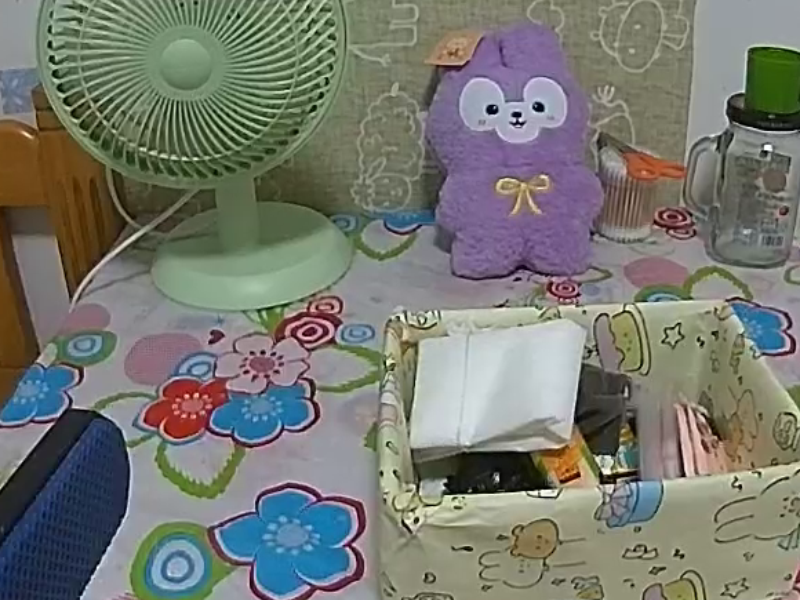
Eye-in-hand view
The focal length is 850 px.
- A point one quarter of the way from the green cap at (777, 73) toward the purple plush lies on which side of the green cap at (777, 73), left or right?
Options: right | left
- left
- Is it false that the green fan sits left of the photo's centre?
Options: yes | no
- no
- Suppose I flip the picture like a mirror. Where does the green cap at (777, 73) land relative to the green fan: right or left?
Options: right | left
- left
